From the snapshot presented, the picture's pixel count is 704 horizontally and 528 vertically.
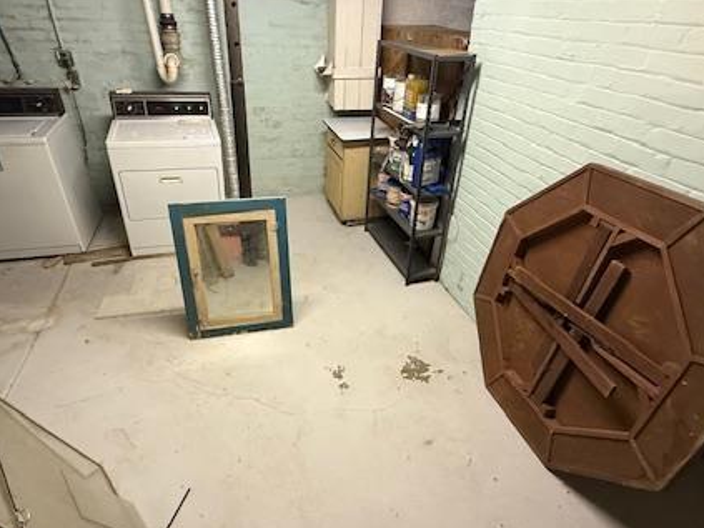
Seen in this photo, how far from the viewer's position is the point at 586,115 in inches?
66.5

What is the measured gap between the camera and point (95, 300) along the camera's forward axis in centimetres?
255

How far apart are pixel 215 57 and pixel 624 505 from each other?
3504mm

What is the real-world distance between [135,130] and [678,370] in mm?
3169

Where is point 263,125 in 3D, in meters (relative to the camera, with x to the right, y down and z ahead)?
(-0.78, -1.19, 3.65)

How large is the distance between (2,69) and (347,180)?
2.59 meters

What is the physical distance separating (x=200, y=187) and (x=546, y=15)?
2.16 meters

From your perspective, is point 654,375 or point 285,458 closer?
point 654,375

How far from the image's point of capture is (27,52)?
9.71 ft

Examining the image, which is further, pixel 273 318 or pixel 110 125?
pixel 110 125

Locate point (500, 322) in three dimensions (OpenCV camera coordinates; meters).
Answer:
(0.72, 0.29, 2.02)

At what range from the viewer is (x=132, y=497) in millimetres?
1542

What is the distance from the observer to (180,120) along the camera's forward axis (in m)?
3.07

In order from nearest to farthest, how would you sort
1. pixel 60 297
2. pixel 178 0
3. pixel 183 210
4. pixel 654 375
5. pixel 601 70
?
1. pixel 654 375
2. pixel 601 70
3. pixel 183 210
4. pixel 60 297
5. pixel 178 0

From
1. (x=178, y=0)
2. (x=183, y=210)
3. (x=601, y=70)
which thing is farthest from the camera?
(x=178, y=0)

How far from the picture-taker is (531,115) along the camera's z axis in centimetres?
198

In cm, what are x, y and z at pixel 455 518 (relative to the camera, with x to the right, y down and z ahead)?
(39, 97, 155)

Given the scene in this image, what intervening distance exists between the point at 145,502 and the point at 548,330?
174 cm

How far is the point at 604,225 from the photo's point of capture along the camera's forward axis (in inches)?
60.5

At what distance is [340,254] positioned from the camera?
3.18m

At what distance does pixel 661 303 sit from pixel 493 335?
2.59 ft

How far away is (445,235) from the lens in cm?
280
